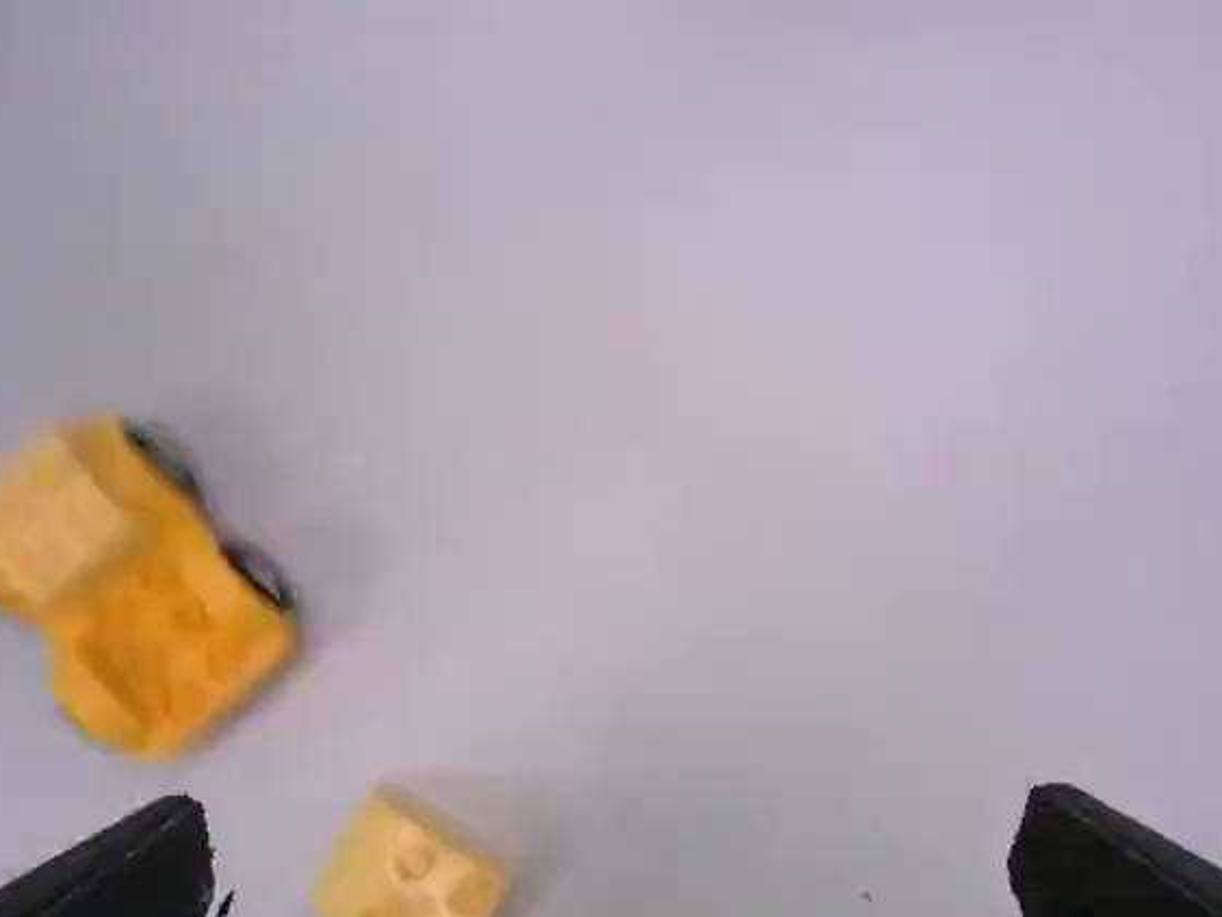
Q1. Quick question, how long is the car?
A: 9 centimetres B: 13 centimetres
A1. A: 9 centimetres

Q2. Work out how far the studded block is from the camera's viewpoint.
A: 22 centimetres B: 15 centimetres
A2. A: 22 centimetres

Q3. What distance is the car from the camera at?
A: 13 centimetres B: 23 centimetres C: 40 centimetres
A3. B: 23 centimetres

